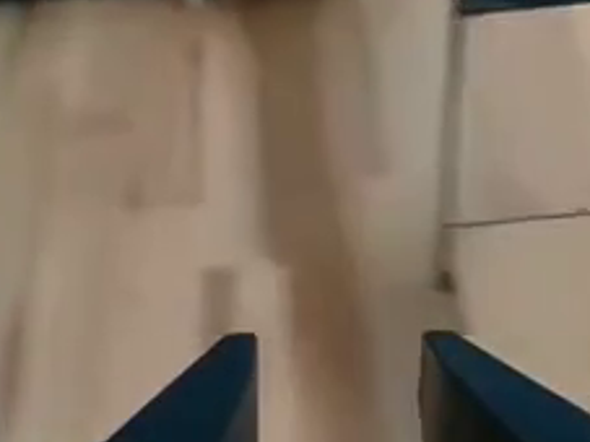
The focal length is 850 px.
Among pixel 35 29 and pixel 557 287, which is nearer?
pixel 557 287

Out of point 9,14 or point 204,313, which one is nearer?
point 204,313

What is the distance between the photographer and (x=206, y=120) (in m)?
0.503

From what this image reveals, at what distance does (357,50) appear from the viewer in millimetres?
523

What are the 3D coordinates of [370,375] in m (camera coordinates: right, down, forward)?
(0.035, 0.073, 0.403)

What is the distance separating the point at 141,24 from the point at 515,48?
0.239 metres

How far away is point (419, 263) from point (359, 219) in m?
0.042

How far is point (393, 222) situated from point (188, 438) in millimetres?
383

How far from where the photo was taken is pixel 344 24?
0.535 metres

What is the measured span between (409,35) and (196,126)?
144 millimetres

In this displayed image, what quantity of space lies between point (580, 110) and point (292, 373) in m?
0.222

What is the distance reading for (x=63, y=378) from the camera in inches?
16.48

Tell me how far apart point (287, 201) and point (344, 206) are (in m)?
0.032

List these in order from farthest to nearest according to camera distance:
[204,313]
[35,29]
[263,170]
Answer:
[35,29]
[263,170]
[204,313]

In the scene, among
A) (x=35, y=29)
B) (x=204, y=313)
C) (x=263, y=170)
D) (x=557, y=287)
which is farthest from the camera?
(x=35, y=29)

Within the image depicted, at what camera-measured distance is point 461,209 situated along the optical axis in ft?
1.478

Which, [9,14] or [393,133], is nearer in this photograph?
[393,133]

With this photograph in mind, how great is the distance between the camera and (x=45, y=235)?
46.9cm

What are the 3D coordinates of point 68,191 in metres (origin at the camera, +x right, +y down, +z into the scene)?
(-0.131, -0.017, 0.485)

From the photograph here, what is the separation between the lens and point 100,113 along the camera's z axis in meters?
0.517

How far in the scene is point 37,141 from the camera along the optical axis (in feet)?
1.672

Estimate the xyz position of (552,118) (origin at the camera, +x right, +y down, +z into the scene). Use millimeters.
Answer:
(144, -58, 477)

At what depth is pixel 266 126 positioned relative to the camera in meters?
0.497
